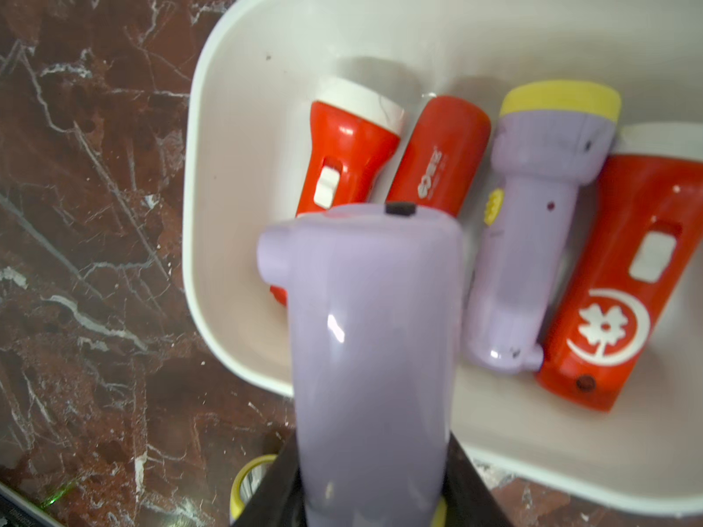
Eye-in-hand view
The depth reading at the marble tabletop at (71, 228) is twenty-seven centimetres.
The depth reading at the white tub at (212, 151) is fifteen centimetres.
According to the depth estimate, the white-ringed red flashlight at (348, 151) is fourteen centimetres from the camera.
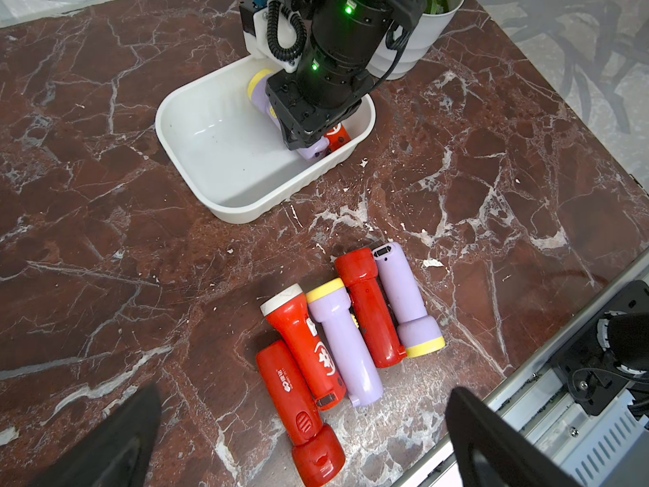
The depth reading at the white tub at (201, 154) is thirty-seven centimetres.
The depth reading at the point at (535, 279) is forty-three centimetres.
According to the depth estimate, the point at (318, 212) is thirty-nine centimetres from the camera.
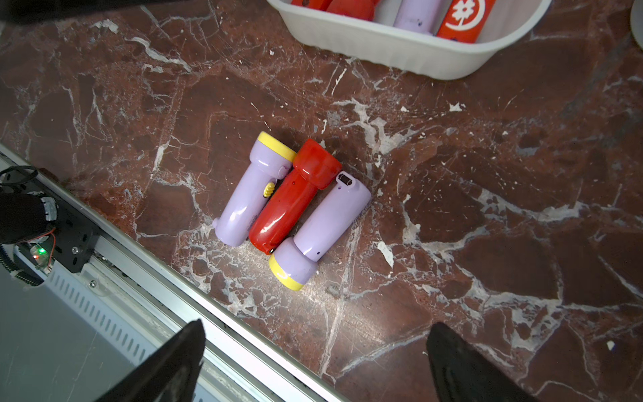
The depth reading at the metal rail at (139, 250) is thirty-one centimetres.
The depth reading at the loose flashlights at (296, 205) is twenty-three centimetres.
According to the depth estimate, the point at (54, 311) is thirty-three centimetres from the camera.
